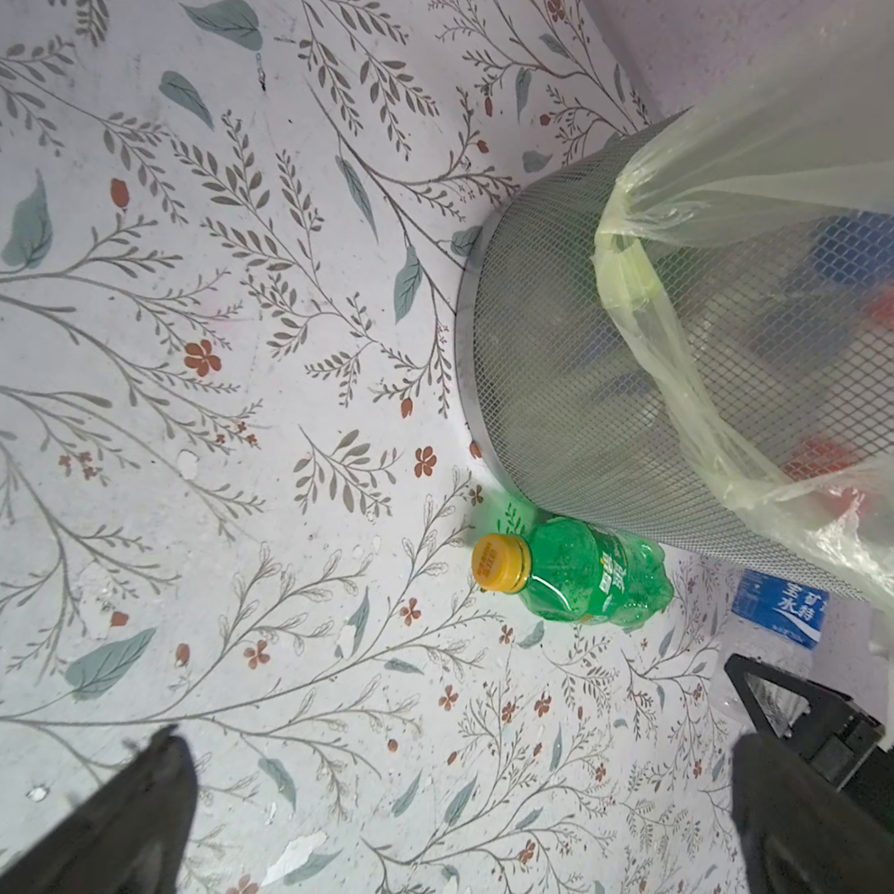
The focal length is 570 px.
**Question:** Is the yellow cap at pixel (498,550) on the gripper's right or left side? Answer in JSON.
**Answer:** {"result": "right"}

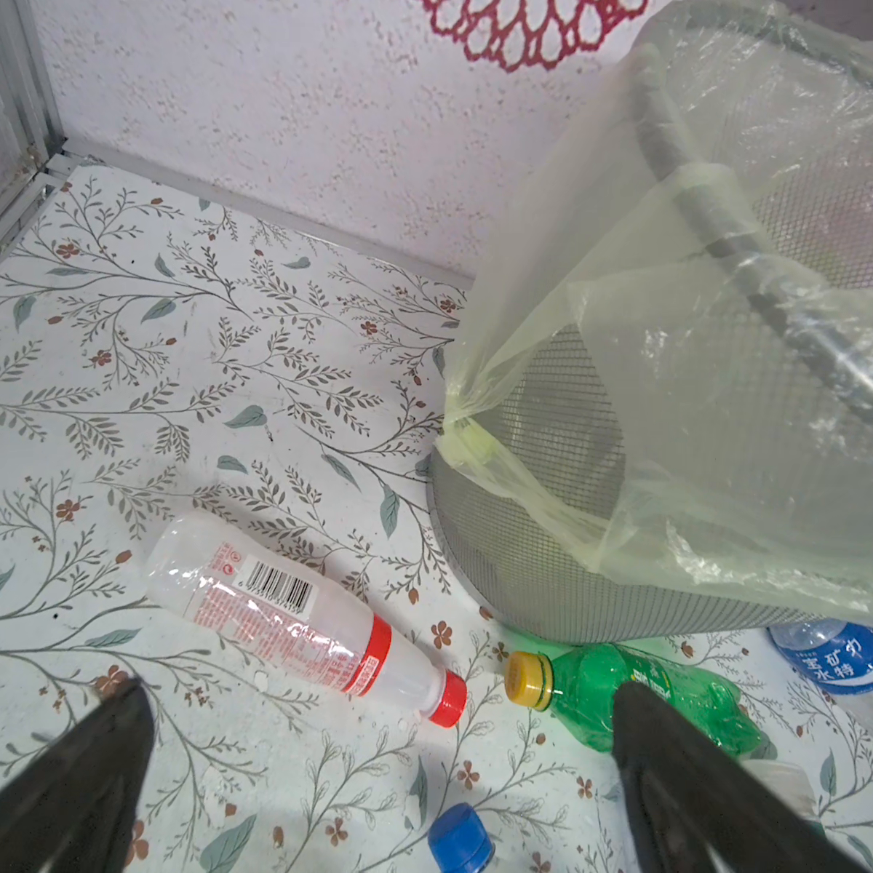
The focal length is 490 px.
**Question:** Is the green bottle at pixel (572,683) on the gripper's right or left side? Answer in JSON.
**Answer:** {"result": "right"}

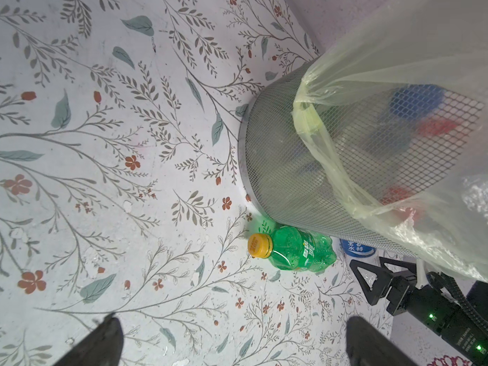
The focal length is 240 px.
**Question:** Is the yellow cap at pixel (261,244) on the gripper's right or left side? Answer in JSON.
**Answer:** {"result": "right"}

